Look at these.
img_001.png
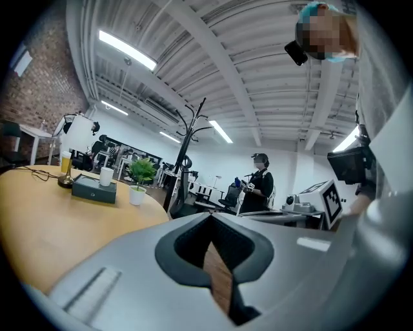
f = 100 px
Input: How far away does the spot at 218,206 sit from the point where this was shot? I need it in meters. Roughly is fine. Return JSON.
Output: {"result_m": 3.6}
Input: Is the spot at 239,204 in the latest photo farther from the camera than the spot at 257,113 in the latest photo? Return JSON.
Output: {"result": true}
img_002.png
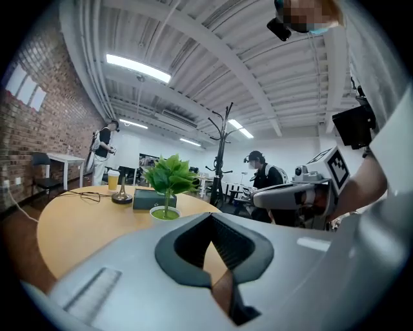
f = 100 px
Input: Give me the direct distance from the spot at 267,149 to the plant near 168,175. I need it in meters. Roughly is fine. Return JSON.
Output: {"result_m": 3.9}
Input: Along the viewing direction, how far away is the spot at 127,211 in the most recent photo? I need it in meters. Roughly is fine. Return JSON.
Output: {"result_m": 0.4}
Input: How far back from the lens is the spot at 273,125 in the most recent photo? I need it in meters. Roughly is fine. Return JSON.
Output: {"result_m": 2.5}
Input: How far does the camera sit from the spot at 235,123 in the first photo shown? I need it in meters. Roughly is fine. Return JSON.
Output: {"result_m": 3.0}
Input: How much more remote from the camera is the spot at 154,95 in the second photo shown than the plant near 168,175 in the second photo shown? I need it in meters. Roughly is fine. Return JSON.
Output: {"result_m": 2.1}
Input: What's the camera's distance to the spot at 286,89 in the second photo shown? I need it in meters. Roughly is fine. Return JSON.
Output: {"result_m": 1.5}
